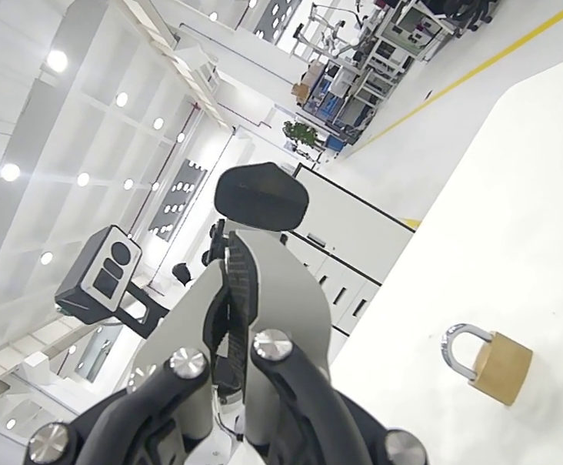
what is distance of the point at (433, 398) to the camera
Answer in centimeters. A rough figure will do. I'd say 36cm.
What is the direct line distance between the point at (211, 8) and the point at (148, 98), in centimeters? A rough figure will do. Somewhere around 170cm.
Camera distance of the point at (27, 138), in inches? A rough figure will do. The depth is 145in.
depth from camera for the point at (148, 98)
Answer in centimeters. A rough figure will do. Close to 554cm.
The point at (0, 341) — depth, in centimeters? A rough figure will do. I'd say 449cm.
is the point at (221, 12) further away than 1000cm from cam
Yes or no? No
